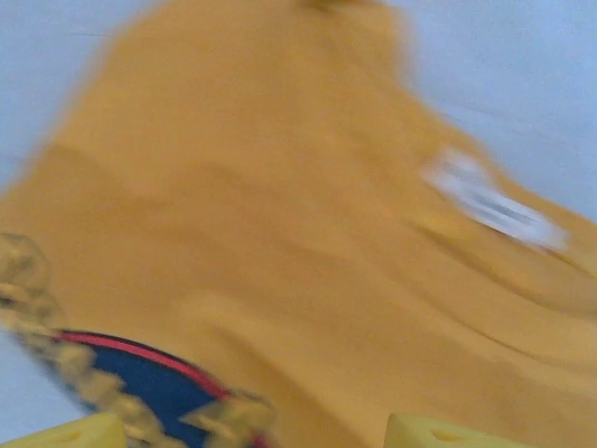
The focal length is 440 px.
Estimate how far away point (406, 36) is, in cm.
20.3
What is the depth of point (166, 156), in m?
0.197
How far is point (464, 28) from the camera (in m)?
0.203
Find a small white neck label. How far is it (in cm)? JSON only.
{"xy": [458, 176], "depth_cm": 19.6}
